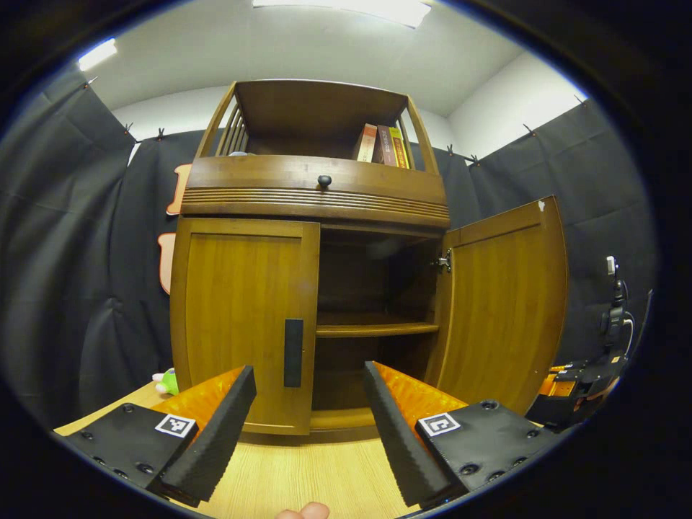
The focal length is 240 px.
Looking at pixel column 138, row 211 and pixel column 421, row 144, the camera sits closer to pixel column 421, row 144.
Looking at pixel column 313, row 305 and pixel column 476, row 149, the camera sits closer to pixel column 313, row 305.
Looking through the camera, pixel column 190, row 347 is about three hundred thirty-three millimetres away.
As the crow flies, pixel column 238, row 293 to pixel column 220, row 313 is fifty-six millimetres.
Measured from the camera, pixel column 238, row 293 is three hundred seventy-four millimetres away.
